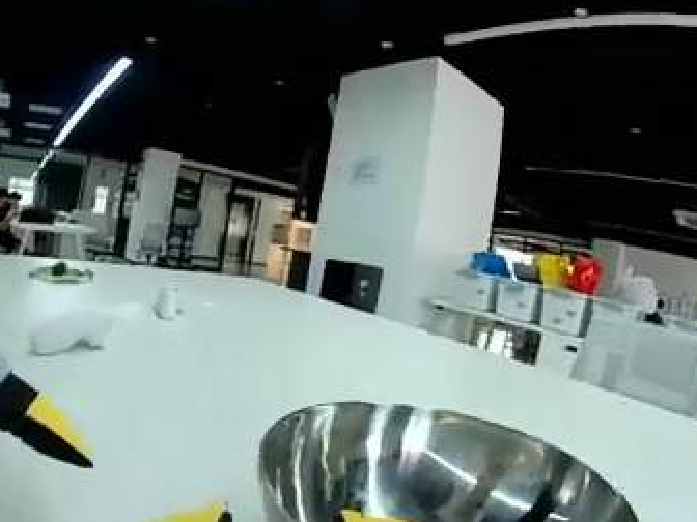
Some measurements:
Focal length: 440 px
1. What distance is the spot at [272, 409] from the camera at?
47 centimetres.
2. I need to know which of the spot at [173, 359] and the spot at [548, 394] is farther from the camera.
The spot at [548, 394].
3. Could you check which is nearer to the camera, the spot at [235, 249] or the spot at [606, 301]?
The spot at [606, 301].
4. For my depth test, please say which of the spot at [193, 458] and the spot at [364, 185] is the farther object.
The spot at [364, 185].
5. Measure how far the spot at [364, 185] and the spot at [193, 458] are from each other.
304 centimetres.
